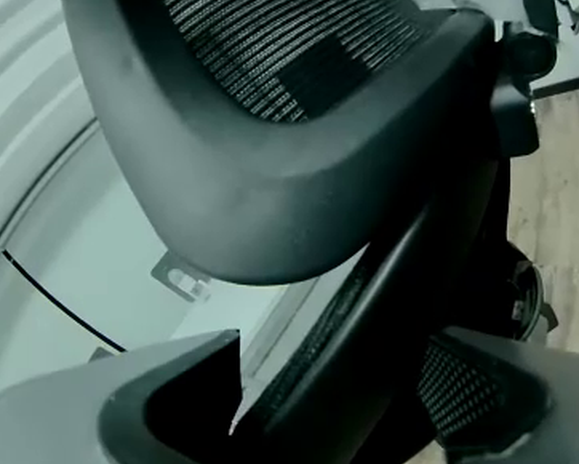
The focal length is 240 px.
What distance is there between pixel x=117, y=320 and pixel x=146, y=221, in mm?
554 mm
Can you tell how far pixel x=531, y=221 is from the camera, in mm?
811 mm
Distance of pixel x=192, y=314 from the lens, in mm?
1026 mm
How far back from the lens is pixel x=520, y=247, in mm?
802 mm
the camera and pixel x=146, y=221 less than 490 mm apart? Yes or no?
No
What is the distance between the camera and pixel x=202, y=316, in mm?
937 mm
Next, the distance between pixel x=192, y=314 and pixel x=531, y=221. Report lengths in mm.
1622 mm
